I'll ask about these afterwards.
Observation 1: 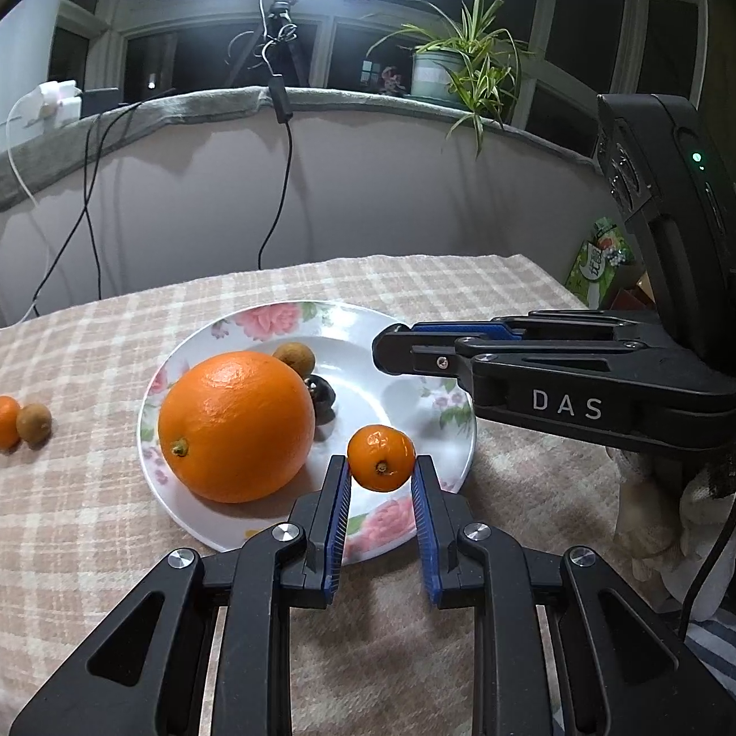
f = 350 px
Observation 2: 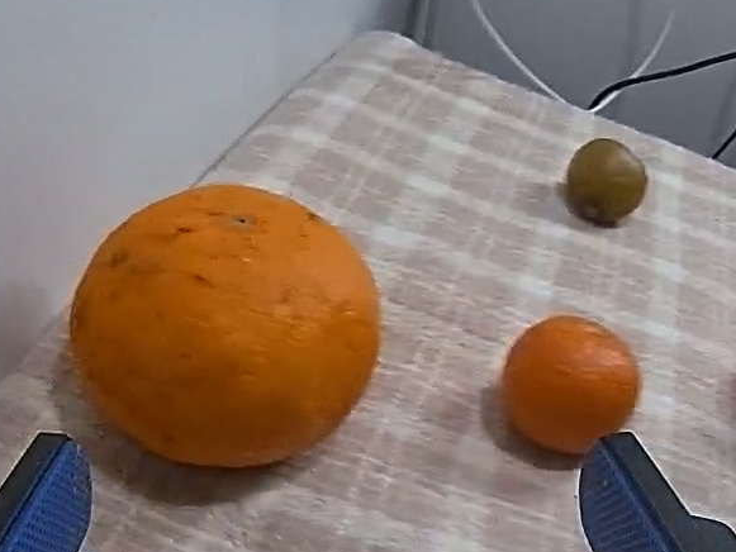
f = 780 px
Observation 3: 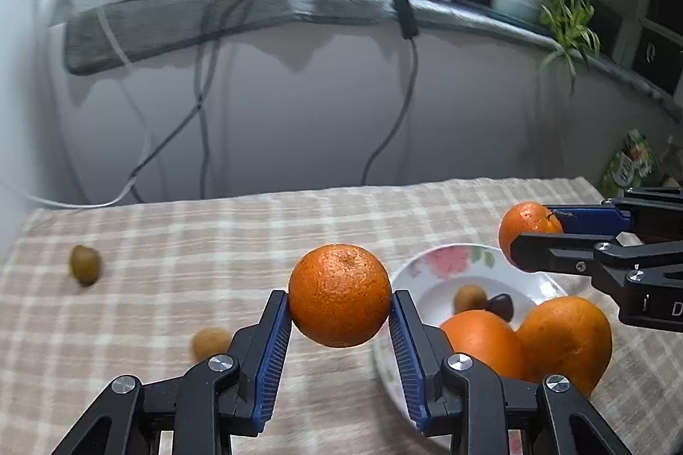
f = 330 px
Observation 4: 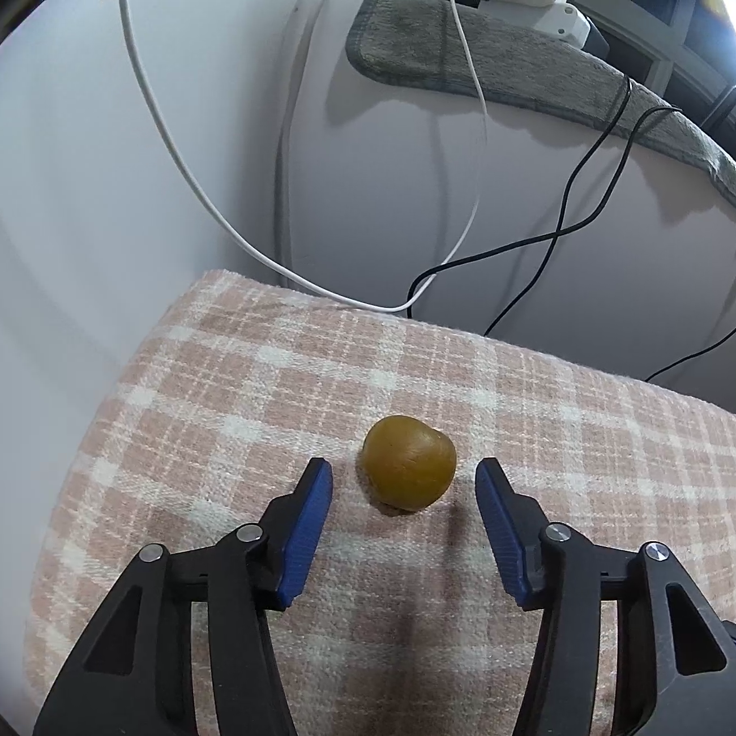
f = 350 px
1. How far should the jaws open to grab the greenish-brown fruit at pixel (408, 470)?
about 3.2 centimetres
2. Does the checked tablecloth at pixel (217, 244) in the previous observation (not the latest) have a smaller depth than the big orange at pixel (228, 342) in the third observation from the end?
nope
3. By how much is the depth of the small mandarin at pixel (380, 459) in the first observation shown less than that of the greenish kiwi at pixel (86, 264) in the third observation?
10.5 centimetres
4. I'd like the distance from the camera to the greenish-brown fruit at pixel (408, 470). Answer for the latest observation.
about 10.7 centimetres
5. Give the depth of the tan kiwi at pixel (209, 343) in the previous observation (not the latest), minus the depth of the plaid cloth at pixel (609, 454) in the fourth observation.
3.5 centimetres
